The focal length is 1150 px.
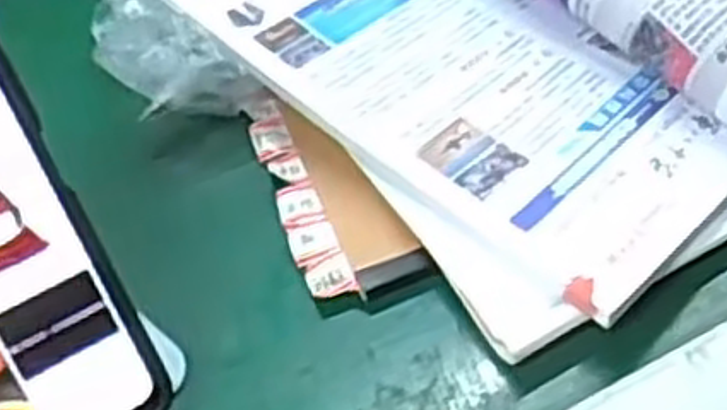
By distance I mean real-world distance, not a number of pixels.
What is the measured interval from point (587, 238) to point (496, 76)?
0.095 meters

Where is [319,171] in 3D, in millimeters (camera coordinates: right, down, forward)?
(-18, -14, 481)

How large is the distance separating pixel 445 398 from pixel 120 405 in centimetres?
11.1

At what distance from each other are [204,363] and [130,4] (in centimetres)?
18.2

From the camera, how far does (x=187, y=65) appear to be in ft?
1.635

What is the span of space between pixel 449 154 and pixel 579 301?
0.085m

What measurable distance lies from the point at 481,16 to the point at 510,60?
0.033 meters

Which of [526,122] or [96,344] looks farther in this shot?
[526,122]

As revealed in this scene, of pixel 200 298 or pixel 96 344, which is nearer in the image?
pixel 96 344

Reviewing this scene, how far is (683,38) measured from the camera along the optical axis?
1.405ft

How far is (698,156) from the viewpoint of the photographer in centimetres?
43.2

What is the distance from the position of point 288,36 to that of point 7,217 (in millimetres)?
161

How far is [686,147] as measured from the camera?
43.5 centimetres

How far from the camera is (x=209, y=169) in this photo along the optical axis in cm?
50.5

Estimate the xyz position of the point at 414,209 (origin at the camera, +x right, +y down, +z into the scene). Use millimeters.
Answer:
(20, 2, 444)

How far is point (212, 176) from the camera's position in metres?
0.502

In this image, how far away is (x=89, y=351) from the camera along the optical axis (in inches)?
15.94

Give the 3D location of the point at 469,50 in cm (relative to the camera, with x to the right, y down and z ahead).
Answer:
(4.6, -6.7, 49.1)

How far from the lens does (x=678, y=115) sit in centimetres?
44.6

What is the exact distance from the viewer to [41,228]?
390 millimetres
